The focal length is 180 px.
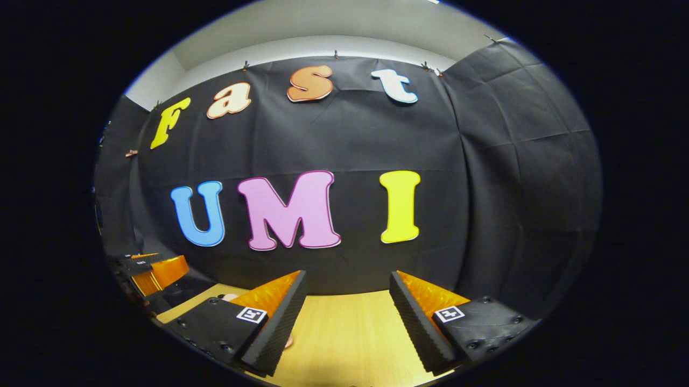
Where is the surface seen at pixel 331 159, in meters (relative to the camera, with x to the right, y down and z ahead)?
(-0.050, -0.159, 0.596)

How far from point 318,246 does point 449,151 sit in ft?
2.43

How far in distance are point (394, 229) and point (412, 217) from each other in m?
0.09

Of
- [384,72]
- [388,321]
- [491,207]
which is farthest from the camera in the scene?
[384,72]

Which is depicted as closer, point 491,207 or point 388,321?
point 388,321

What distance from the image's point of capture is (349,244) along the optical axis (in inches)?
24.41

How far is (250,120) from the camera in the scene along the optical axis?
0.56 m

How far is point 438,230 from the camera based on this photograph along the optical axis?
659mm

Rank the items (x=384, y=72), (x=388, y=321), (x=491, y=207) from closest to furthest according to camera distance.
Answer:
(x=388, y=321), (x=491, y=207), (x=384, y=72)

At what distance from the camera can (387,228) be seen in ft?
2.07

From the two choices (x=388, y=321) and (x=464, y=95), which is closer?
(x=388, y=321)

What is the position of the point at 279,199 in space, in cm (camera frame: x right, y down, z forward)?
(-23.4, 0.5, 57.5)

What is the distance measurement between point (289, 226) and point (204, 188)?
1.379 feet

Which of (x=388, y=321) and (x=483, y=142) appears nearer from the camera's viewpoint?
(x=388, y=321)

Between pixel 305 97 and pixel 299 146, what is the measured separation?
0.863 feet

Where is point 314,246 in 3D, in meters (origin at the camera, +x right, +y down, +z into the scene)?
(-0.115, 0.201, 0.603)

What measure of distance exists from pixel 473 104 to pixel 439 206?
2.091 ft

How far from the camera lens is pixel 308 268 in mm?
619

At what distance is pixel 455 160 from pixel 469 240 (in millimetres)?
448

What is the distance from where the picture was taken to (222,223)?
1.836 ft

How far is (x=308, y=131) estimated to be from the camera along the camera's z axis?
0.59m

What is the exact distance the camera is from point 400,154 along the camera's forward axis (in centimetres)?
62.8

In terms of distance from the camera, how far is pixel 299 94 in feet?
1.91
